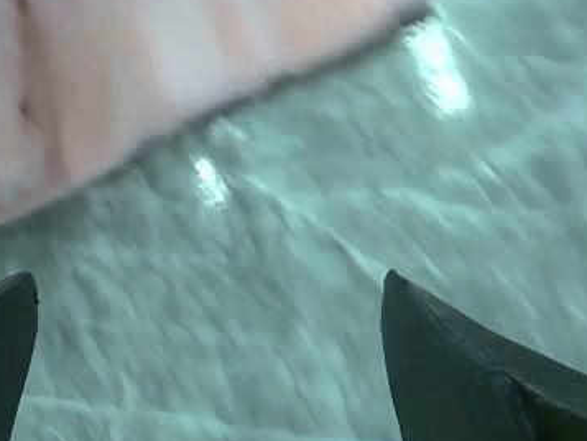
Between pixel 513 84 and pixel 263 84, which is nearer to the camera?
pixel 513 84

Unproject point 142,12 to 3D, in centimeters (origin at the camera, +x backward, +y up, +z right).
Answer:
(-29.7, 9.8, -7.1)

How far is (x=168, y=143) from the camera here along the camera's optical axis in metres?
0.295

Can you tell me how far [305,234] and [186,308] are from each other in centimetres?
6.5

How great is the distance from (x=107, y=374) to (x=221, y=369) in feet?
0.192

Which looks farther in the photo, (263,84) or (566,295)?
(263,84)

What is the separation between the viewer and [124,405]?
0.301 meters

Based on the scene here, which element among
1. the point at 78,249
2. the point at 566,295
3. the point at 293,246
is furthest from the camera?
the point at 78,249

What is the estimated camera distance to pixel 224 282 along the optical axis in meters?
0.289

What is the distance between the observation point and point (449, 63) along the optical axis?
26.6 centimetres

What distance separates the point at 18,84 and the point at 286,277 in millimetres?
148

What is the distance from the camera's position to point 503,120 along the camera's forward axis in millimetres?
261

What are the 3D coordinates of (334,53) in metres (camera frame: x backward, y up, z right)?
(-0.276, 0.071, 0.017)

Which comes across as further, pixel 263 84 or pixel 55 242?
pixel 55 242

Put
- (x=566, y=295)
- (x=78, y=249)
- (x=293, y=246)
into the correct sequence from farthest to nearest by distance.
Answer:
(x=78, y=249)
(x=293, y=246)
(x=566, y=295)

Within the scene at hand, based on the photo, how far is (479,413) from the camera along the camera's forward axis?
0.092m

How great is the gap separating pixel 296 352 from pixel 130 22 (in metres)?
0.171

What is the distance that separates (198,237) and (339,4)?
0.119 meters

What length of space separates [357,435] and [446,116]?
137mm

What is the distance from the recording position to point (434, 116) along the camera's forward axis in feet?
0.876

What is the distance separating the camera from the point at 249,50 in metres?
0.285

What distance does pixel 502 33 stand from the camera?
0.855 ft

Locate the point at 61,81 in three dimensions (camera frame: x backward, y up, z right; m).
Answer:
(-0.308, 0.069, -0.114)
